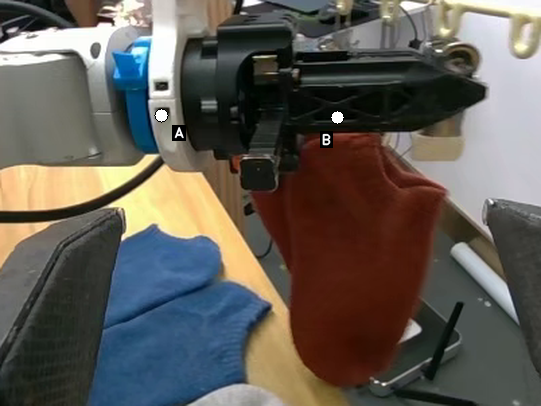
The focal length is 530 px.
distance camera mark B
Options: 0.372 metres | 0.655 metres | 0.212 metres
0.212 metres
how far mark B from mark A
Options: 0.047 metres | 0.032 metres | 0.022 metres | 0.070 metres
0.070 metres
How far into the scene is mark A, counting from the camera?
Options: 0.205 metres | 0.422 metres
0.205 metres
